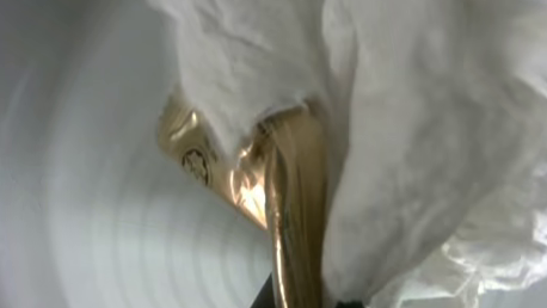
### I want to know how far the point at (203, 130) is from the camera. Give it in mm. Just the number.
100

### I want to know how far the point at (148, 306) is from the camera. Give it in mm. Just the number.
118

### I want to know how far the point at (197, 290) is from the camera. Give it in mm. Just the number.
116

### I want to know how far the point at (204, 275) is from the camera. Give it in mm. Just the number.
115

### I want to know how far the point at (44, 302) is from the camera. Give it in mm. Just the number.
115

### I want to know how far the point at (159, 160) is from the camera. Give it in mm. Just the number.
108

